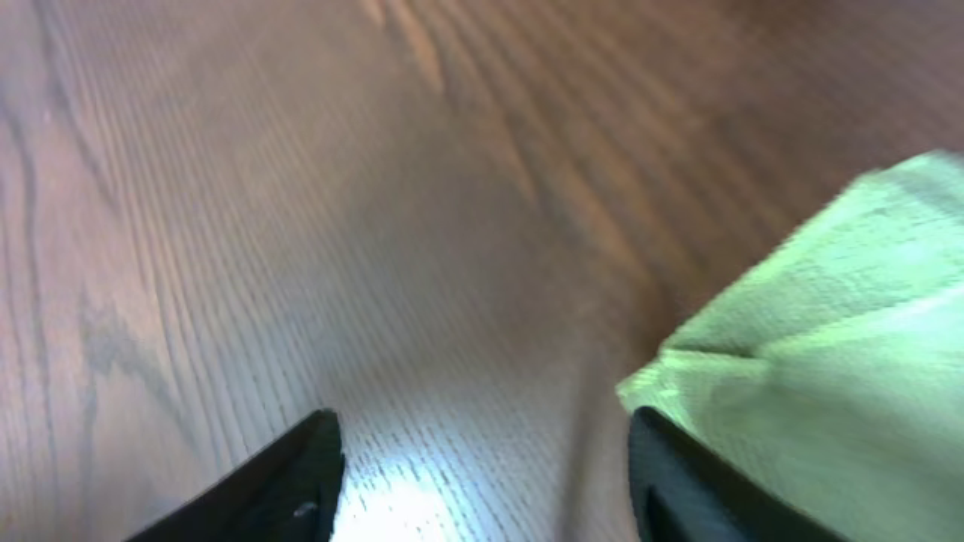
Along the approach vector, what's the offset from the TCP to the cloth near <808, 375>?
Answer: The cloth near <808, 375>: 24 mm.
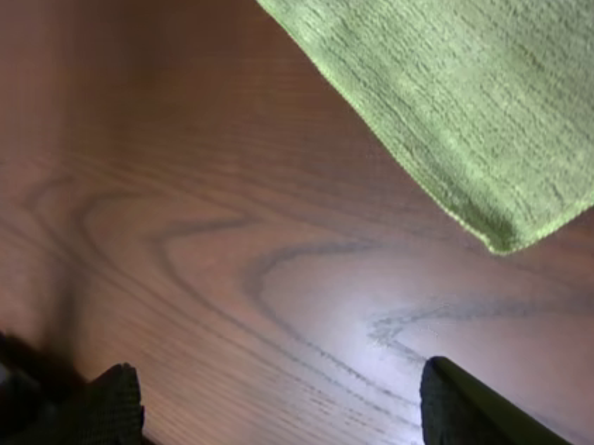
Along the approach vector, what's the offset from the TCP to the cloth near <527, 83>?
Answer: The cloth near <527, 83>: 120 mm.
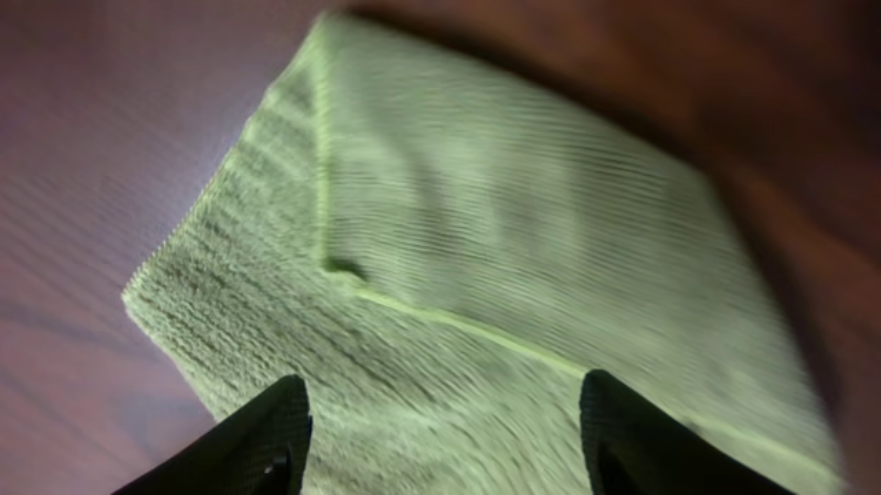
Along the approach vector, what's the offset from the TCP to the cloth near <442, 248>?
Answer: The cloth near <442, 248>: 80 mm.
